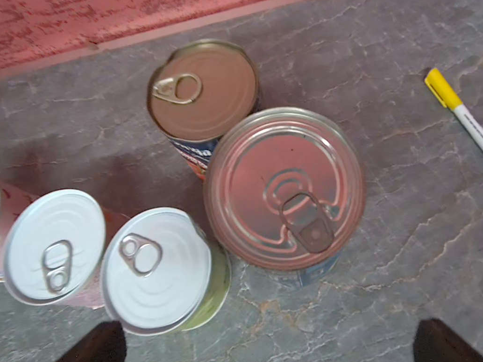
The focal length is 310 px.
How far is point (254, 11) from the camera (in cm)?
37.2
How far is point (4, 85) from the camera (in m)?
0.375
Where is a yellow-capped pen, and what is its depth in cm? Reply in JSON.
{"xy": [436, 81], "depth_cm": 29.5}
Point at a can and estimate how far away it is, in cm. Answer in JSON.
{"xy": [286, 181], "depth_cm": 17.0}
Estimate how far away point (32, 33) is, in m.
0.386
